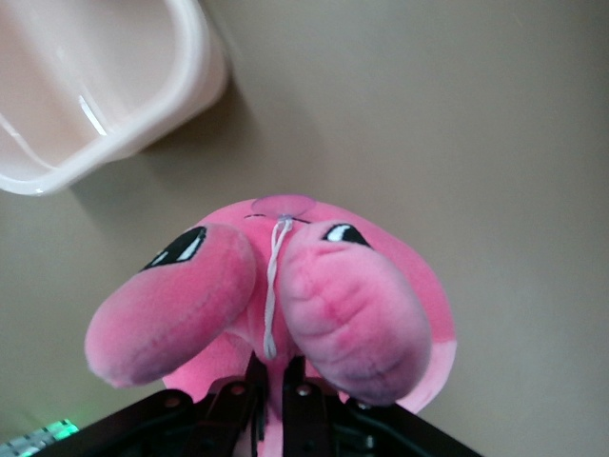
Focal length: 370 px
When pixel (517, 19) and pixel (191, 281) are compared by camera distance, the farther is pixel (517, 19).
As the crow flies, pixel (191, 281) to pixel (355, 255) is 2.1 in.
The distance from the camera to pixel (530, 83) is 14.3 in.
As far as I can tell, pixel (561, 430) is 18.0 in from the camera.
The distance from pixel (517, 19) to pixel (530, 83) is 2.4 in.
The z-distance from the camera to pixel (480, 100) is 14.7 in.
Relative to the camera, pixel (355, 255) sits at a depth of 4.6 in.
